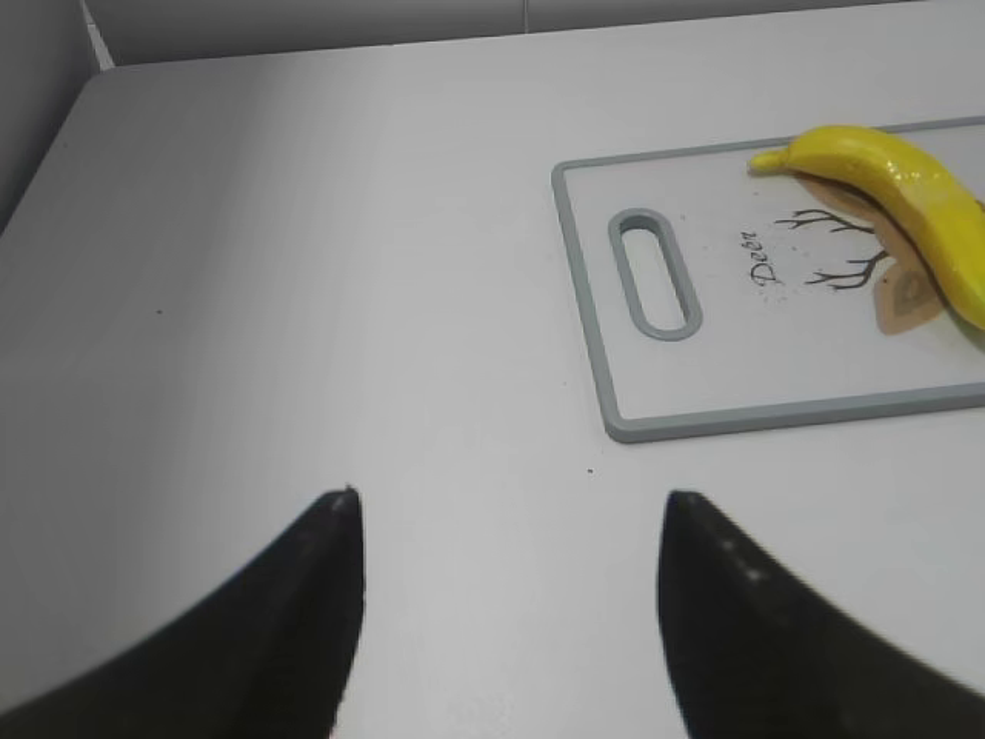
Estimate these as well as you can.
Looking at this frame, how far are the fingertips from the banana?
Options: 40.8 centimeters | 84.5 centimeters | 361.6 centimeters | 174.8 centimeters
40.8 centimeters
